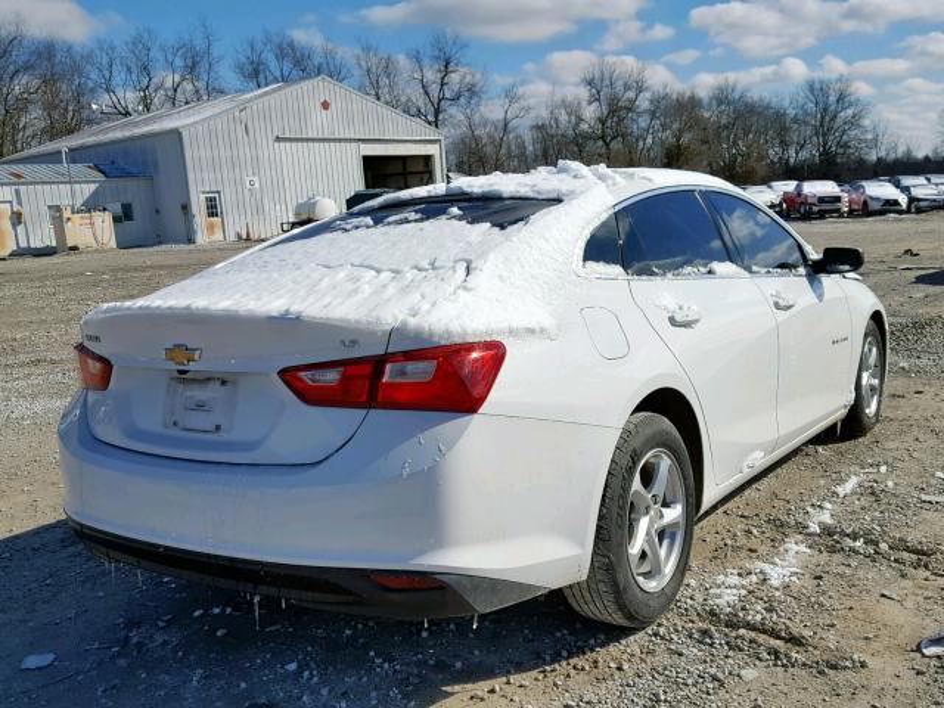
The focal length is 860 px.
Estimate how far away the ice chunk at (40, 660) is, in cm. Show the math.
Edges: (21, 663), (55, 659)
True span ≈ 12.7 cm
Span in the image = √((55 - 21)² + (663 - 659)²) = 34 px
Distance from the camera = focal length · true span / span in the image = 860 · 12.7 / 34 = 321.2 cm
